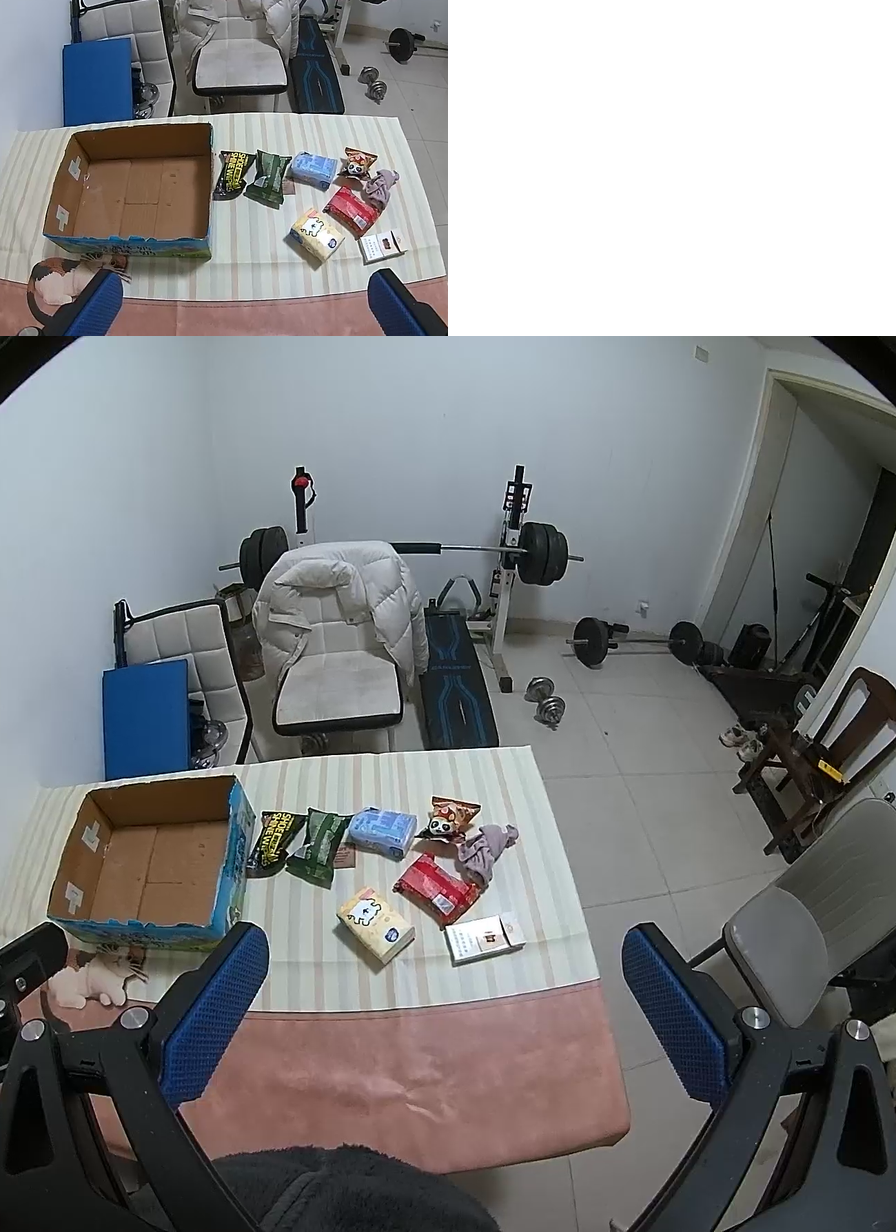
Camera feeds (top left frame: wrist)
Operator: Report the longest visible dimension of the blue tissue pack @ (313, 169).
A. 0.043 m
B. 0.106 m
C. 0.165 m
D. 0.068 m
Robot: B
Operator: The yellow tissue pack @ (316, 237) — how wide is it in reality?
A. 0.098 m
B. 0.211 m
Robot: A
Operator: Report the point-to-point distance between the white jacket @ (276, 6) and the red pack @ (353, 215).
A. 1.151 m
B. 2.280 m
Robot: A
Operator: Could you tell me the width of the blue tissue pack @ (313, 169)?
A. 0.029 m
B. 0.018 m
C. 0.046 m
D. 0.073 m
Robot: D
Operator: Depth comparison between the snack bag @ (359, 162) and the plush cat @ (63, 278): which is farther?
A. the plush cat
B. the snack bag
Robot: B
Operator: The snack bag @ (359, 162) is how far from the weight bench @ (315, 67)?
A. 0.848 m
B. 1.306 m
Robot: B
